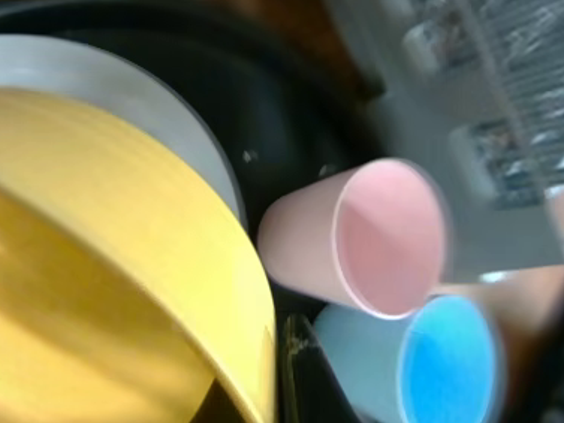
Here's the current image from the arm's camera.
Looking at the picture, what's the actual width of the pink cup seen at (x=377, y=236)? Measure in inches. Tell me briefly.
The pink cup seen at (x=377, y=236) has a width of 3.9 inches.
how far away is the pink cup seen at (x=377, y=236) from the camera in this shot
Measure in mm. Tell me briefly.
The depth of the pink cup seen at (x=377, y=236) is 272 millimetres.
